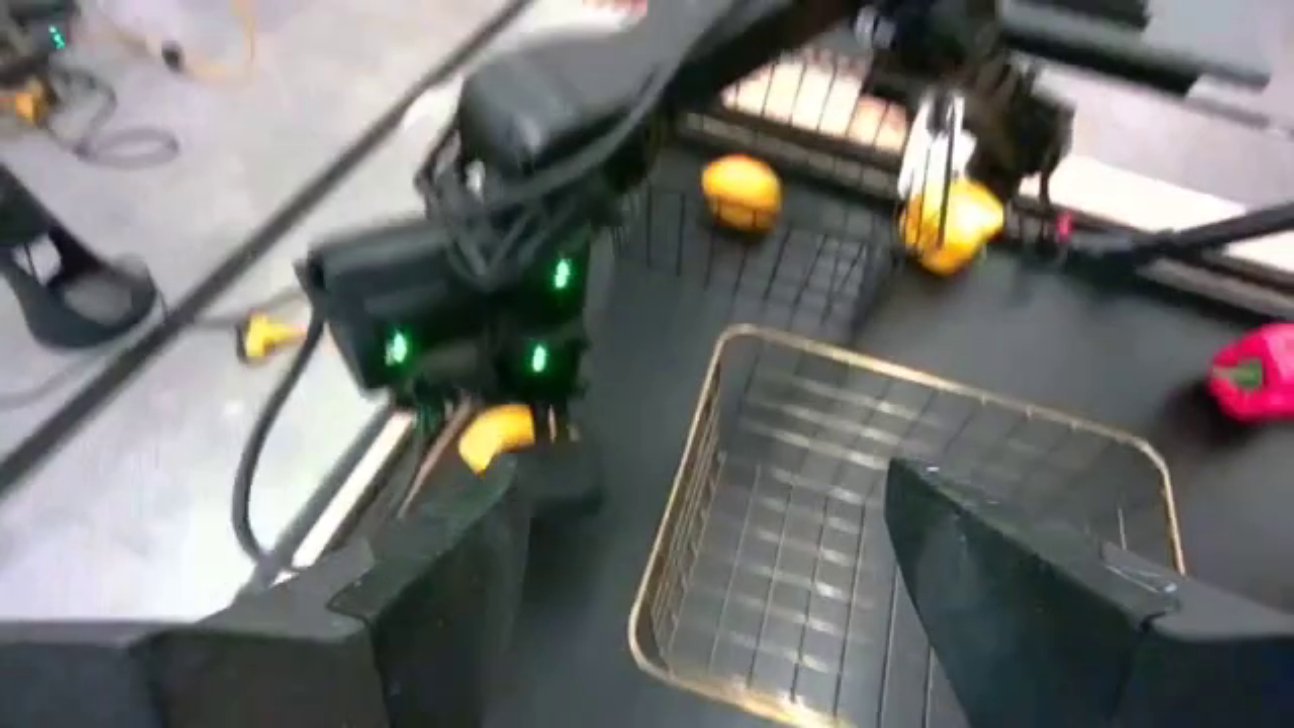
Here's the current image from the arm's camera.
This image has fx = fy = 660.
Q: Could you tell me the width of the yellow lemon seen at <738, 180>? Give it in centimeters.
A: 7.3
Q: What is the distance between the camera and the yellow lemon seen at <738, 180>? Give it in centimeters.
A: 61.1
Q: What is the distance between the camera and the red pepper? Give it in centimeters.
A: 54.6
